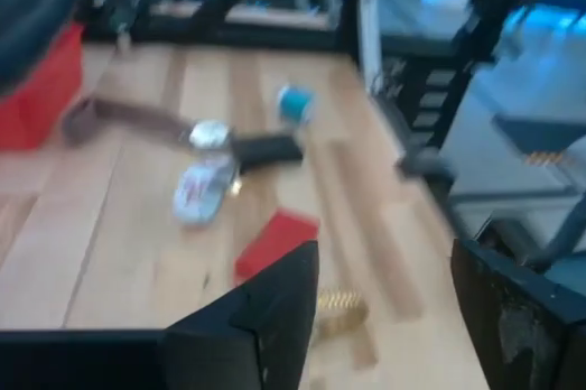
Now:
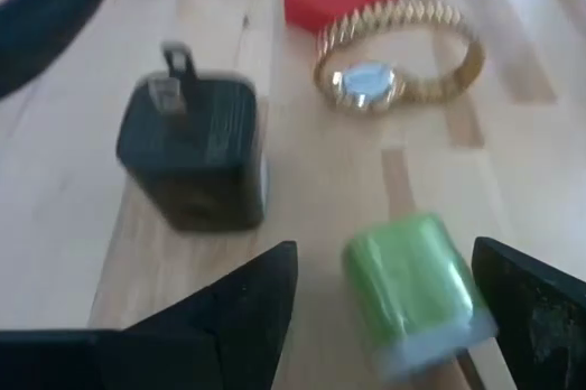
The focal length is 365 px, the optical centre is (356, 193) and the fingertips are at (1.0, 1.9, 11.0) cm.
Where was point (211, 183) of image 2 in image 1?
out of view
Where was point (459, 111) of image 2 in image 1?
[360, 336]
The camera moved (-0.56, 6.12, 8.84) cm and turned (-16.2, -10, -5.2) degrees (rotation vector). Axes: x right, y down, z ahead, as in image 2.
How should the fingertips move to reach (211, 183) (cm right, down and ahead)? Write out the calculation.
In image 1: out of view, so can't triangulate
Depth by eye: about 9.1 cm
Right of the camera = (x - centre x) * depth / focal length = (211 - 356) * 9.1 / 365 = -3.6 cm
Down from the camera = (y - centre y) * depth / focal length = (183 - 193) * 9.1 / 365 = -0.2 cm
From the fingertips = (right, down, depth) - fingertips = (-3.6, -0.2, 9.1) - (1.0, 1.9, 11.0) = (-4.6, -2.1, -1.9) cm
Would closing now pinch that exact spot? no
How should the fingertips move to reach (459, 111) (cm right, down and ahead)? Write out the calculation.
In image 1: (360, 336)
Lens distortion: small
With the camera's turn undone = (360, 336) rotated by (16.2, 10, 5.2) degrees = (415, 230)
Parallax in y = 230 - 111 = 119 px
Pixels from centre = 230 - 193 = 37 px
Depth = (focal length * move down - pixels from centre * move ahead) / parallax = (365 * 6.12 - 37 * 8.84) / 119 = (2233.8 - 327.08) / 119 = 1906.72 / 119 = 16.0 cm
Right of the camera = (x - centre x) * depth / focal length = (459 - 356) * 16.0 / 365 = 4.5 cm
Down from the camera = (y - centre y) * depth / focal length = (111 - 193) * 16.0 / 365 = -3.6 cm
From the fingertips = (right, down, depth) - fingertips = (4.5, -3.6, 16.0) - (1.0, 1.9, 11.0) = (3.5, -5.5, 5.0) cm
Would closing now pinch that exact spot? no
